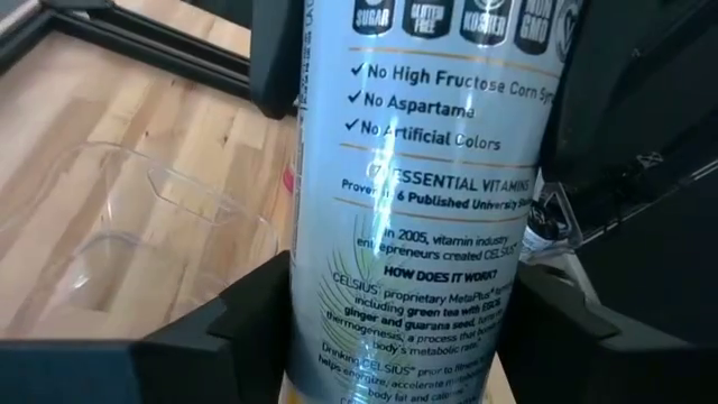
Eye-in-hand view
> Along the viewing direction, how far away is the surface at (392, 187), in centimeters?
6.3 centimeters.
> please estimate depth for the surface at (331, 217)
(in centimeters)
6.9 centimeters.
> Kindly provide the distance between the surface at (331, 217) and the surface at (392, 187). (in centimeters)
1.3 centimeters.
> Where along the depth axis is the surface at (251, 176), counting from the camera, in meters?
0.452 meters.
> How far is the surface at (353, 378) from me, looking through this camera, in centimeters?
7.3 centimeters.
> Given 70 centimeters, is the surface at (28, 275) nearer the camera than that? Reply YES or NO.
YES.
